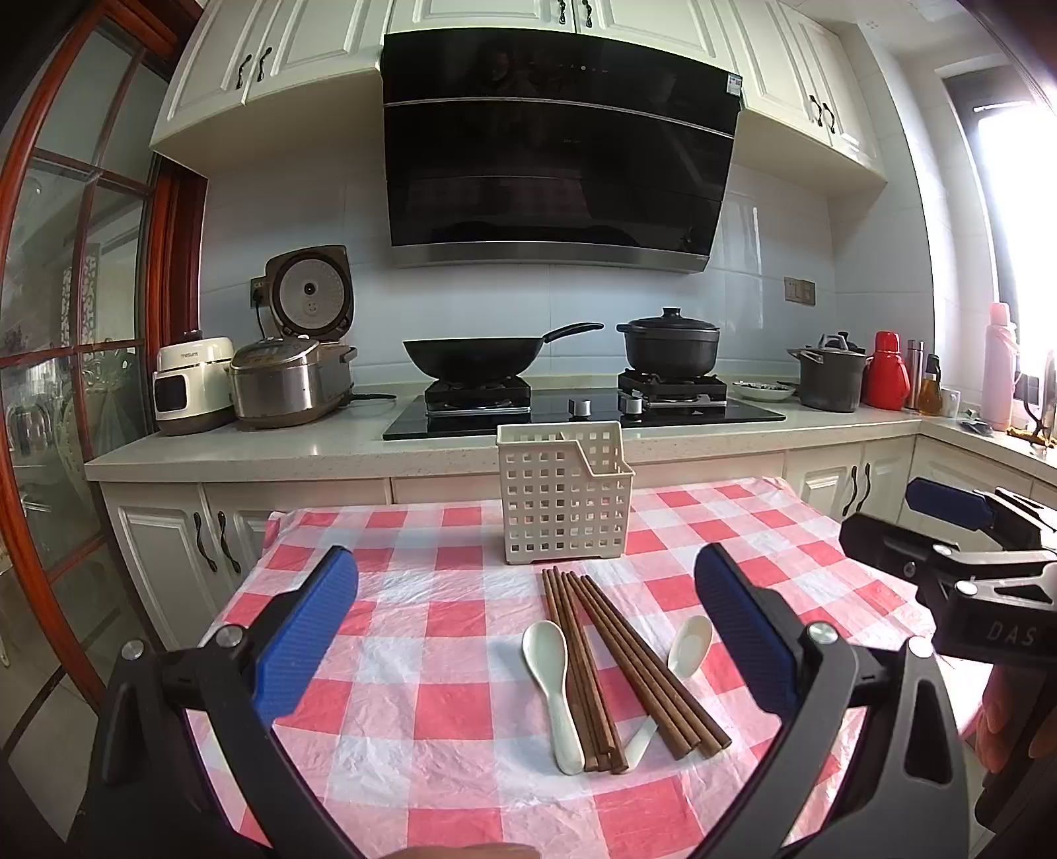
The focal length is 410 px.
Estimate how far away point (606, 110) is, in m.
0.747
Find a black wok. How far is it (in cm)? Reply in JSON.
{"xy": [468, 359], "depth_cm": 78.0}
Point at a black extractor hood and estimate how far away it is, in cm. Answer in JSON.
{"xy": [530, 144], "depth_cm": 80.7}
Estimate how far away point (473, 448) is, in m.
0.601
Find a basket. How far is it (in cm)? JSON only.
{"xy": [563, 475], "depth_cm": 43.1}
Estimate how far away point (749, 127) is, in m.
0.817
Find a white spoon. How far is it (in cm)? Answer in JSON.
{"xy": [545, 642], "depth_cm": 31.2}
